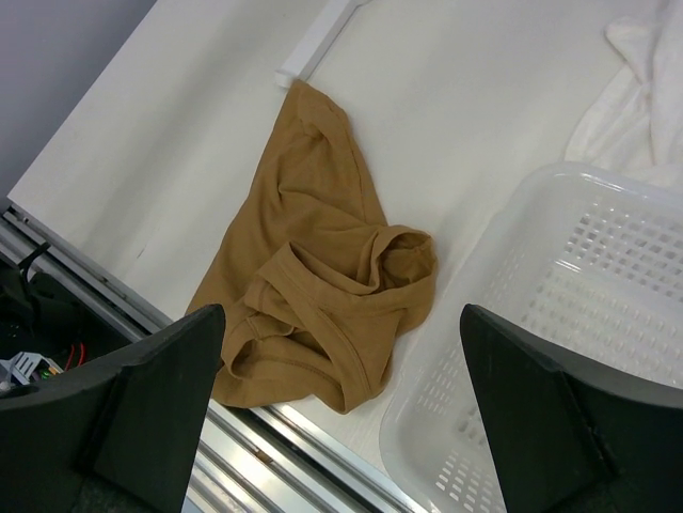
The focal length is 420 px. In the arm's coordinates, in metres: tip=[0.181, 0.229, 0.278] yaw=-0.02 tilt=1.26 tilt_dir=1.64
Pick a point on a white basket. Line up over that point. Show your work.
White basket: at (577, 262)
Where the gripper would land: (407, 368)
Offset right in the picture ≈ 0.145 m
Offset up in the picture ≈ 0.096 m
Picture right, in the arm's axes = (cos(yaw), sin(yaw)) = (cos(-0.02), sin(-0.02)) = (1.000, -0.020)
Picture up, in the arm's axes = (-sin(yaw), cos(yaw)) = (0.020, 1.000)
Move = offset right · picture right + offset up · picture up = 0.145 · (1.000, -0.020) + 0.096 · (0.020, 1.000) = (0.147, 0.093) m
Goal = tip + move = (0.181, 0.229) + (0.147, 0.093) = (0.328, 0.322) m
Length of the move = √(0.147² + 0.093²) = 0.174 m
Lined up before moving (within 0.02 m)? 0.174 ≥ 0.02, so no
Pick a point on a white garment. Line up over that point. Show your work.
White garment: at (630, 134)
Where the gripper would land: (407, 368)
Offset right in the picture ≈ 0.215 m
Offset up in the picture ≈ 0.218 m
Picture right, in the arm's axes = (cos(yaw), sin(yaw)) = (cos(-0.02), sin(-0.02)) = (1.000, -0.020)
Picture up, in the arm's axes = (-sin(yaw), cos(yaw)) = (0.020, 1.000)
Move = offset right · picture right + offset up · picture up = 0.215 · (1.000, -0.020) + 0.218 · (0.020, 1.000) = (0.219, 0.214) m
Goal = tip + move = (0.181, 0.229) + (0.219, 0.214) = (0.400, 0.443) m
Length of the move = √(0.219² + 0.214²) = 0.306 m
Lined up before moving (within 0.02 m)? 0.306 ≥ 0.02, so no
